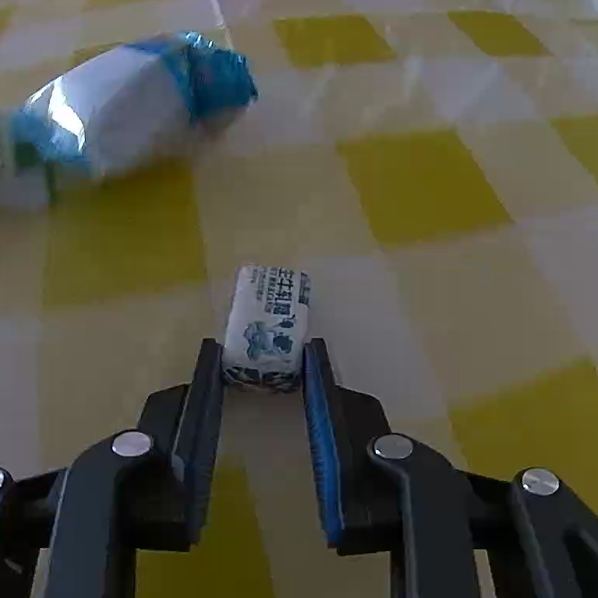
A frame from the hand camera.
Question: Estimate depth: the white nut packet @ column 267, row 329. Round it.
Answer: ~12 centimeters

Question: What's the actual width across the white nut packet @ column 267, row 329? Round it.
Answer: ~2 centimeters

